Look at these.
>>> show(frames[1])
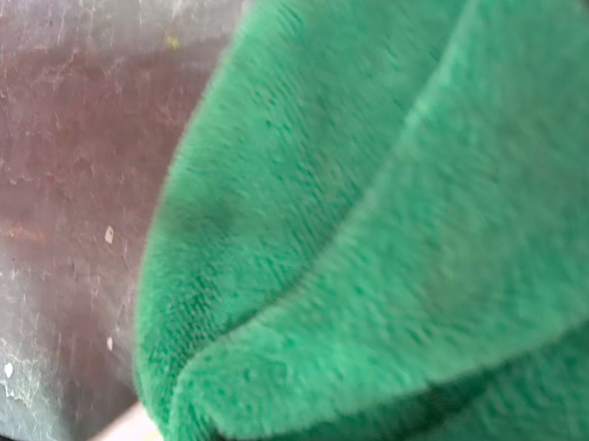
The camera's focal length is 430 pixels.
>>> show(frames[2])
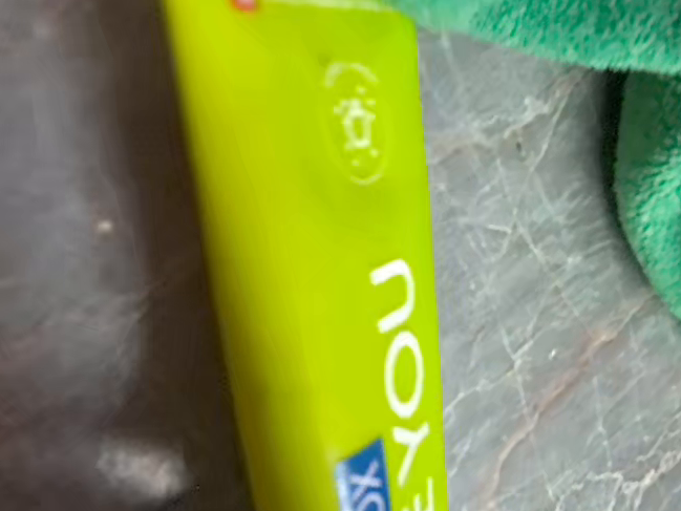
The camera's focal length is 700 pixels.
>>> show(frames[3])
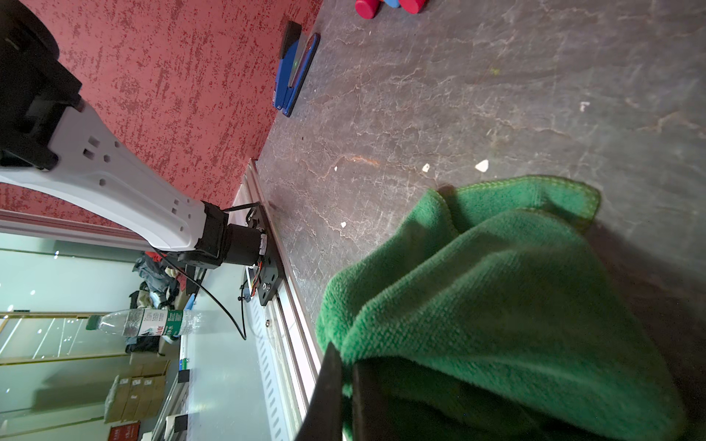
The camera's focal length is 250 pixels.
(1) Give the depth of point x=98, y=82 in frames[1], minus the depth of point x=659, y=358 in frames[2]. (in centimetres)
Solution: 4.6
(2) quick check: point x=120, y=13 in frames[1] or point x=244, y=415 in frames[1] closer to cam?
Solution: point x=244, y=415 in frames[1]
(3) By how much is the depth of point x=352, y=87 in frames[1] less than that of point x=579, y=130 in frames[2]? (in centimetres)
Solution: 2.7
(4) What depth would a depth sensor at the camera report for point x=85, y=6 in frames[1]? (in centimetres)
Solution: 21.5
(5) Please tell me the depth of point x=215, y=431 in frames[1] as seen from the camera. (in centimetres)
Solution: 8.2
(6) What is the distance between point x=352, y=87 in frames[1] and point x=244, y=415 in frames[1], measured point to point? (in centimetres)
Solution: 7.0
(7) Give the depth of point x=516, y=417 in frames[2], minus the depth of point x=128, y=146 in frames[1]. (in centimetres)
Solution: -4.8
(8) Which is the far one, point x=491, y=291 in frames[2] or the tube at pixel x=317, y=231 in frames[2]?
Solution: point x=491, y=291 in frames[2]
